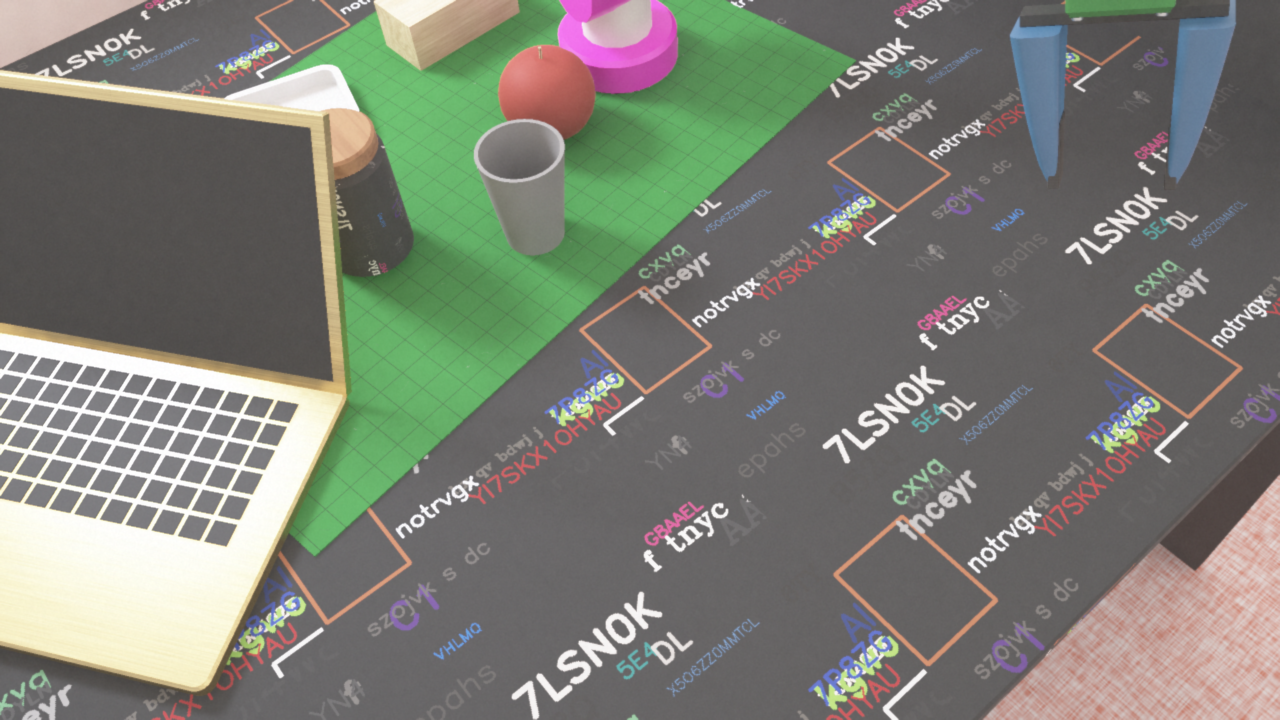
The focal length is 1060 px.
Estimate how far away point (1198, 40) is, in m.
0.451
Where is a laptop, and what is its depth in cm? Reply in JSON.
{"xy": [158, 366], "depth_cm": 76.3}
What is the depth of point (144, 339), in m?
0.759
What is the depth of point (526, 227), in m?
0.791
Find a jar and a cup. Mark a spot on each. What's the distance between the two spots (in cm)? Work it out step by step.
Jar: at (366, 198), depth ≈ 75.2 cm
Cup: at (530, 198), depth ≈ 76.2 cm
Offset in the image plane ≈ 11.5 cm
Depth offset = 76.2 − 75.2 = 1.0 cm
Distance = √(offset in the image plane² + depth offset²) = √(11.5² + 1.0²) = 11.5 cm
